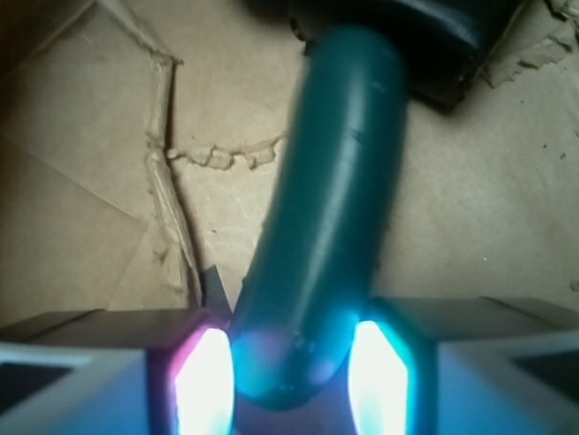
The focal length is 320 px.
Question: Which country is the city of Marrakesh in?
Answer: Morocco

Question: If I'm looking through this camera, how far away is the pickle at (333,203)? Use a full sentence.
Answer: In camera coordinates, the pickle at (333,203) has a depth of 5.9 cm.

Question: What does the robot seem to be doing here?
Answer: Picking up a dark green object

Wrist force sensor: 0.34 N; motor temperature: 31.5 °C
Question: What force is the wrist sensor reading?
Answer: 0.34 N

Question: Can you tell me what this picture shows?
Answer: A smooth, dark green, cucumber-shaped object lies on creased brown paper or cardboard between two gripper fingers, with a black object at the top.

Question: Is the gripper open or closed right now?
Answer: Open, at least partly

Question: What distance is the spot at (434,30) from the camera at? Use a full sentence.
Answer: Measured from the camera, the spot at (434,30) is 5.4 cm away.

